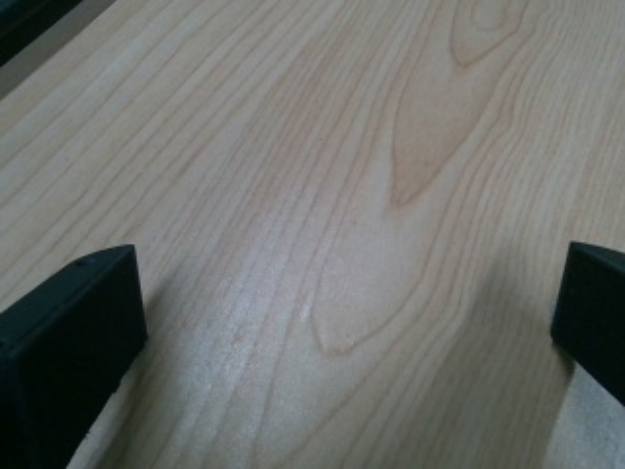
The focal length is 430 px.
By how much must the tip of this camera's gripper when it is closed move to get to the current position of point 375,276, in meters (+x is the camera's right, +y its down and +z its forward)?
(0.005, 0.001, -0.031)

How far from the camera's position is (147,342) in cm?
7.6

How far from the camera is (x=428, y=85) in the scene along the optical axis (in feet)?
0.34

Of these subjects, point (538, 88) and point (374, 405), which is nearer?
point (374, 405)

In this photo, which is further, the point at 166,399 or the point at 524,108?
the point at 524,108

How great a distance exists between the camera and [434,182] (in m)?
0.09

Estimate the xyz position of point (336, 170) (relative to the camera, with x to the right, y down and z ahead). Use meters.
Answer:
(0.005, -0.014, 0.093)

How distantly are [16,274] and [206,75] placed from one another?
2.41 inches

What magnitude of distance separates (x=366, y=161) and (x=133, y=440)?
0.229 ft

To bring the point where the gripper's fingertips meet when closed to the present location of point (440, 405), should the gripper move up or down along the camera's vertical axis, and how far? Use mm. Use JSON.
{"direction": "down", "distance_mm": 22}

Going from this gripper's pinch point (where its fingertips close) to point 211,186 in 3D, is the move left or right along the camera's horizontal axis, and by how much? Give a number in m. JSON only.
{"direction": "left", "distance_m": 0.029}

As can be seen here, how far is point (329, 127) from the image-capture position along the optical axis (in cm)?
9.8

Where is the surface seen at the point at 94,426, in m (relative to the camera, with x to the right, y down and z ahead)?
(-0.036, 0.032, 0.069)

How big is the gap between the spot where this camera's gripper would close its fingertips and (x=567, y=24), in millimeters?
89

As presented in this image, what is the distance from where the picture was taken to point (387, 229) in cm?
8.7

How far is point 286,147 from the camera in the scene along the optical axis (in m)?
0.10

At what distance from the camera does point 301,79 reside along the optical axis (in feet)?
0.34

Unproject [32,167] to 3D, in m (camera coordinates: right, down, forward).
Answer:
(-0.062, -0.015, 0.091)

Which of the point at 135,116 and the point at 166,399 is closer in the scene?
the point at 166,399

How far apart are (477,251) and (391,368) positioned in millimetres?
30

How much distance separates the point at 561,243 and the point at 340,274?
46 mm

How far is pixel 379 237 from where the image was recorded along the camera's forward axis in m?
0.09

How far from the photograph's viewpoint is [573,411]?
0.240ft

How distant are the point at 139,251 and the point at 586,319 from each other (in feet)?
0.26
